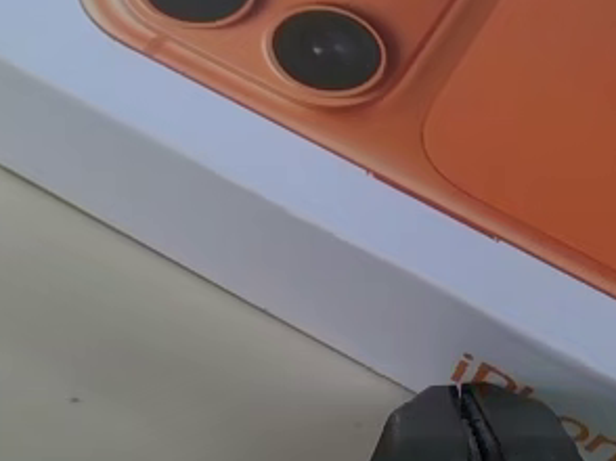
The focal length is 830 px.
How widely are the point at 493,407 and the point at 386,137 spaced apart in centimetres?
3.4

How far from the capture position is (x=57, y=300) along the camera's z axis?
0.110 m

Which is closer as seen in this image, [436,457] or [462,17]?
[436,457]

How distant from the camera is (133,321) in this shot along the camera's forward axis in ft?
0.359

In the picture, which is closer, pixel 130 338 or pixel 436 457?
pixel 436 457

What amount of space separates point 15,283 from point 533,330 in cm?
6.7

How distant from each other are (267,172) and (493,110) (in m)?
0.029

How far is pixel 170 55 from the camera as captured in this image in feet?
0.326

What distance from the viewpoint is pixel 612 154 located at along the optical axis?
0.098m

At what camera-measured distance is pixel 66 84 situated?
0.314 feet

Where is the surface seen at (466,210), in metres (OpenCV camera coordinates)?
(0.018, -0.002, 0.091)

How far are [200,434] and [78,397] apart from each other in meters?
0.015

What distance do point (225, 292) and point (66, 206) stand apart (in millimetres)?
25

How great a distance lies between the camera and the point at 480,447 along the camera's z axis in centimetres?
7.3

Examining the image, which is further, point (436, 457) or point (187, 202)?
point (187, 202)

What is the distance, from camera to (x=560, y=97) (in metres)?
0.102

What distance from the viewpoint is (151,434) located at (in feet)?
0.330

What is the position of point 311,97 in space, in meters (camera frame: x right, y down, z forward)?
(0.001, -0.015, 0.098)

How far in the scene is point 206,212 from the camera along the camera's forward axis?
0.322ft

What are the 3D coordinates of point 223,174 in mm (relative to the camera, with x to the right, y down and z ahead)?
(-9, -6, 91)
